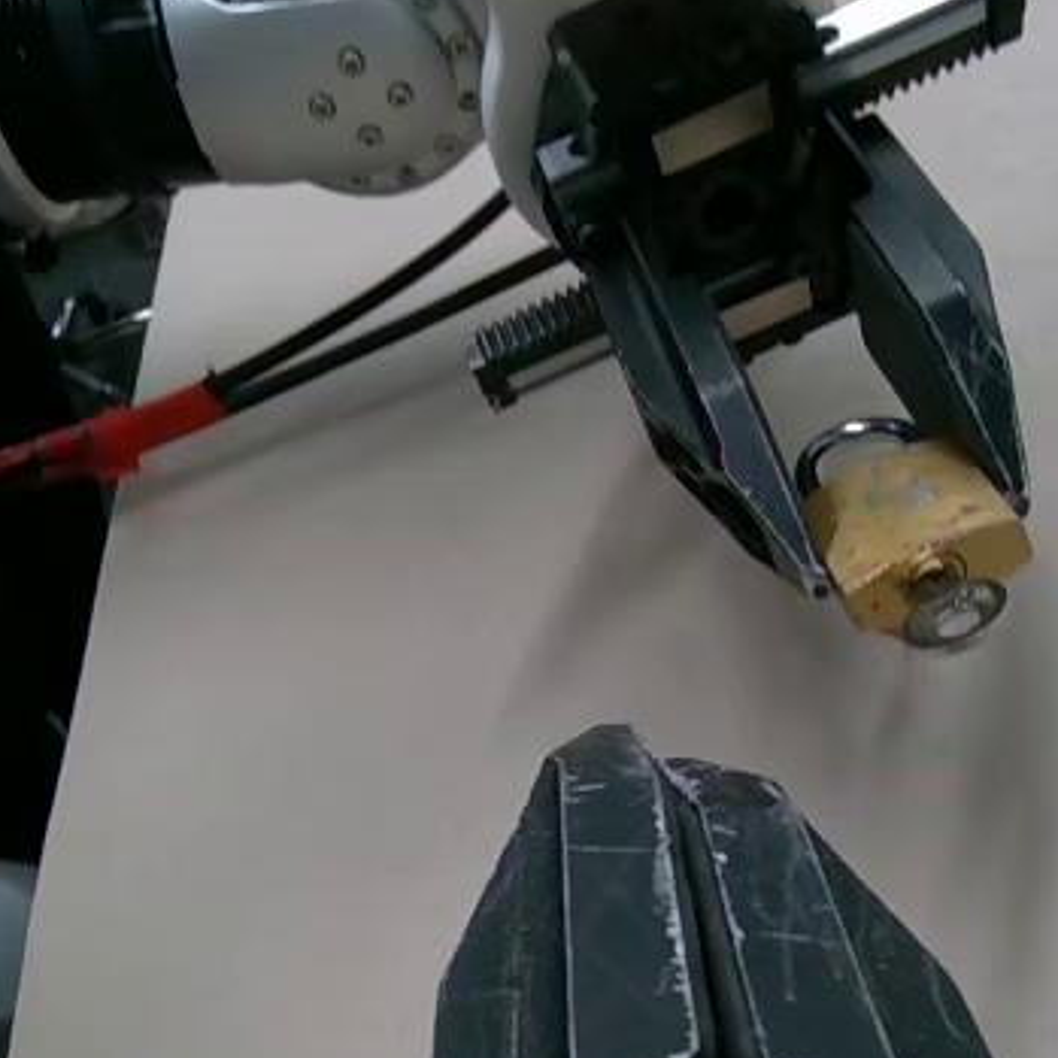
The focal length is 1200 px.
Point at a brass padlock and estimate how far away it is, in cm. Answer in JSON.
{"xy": [920, 541], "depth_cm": 15.1}
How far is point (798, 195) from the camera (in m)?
0.196
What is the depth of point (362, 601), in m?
0.261
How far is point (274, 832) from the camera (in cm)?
23.4
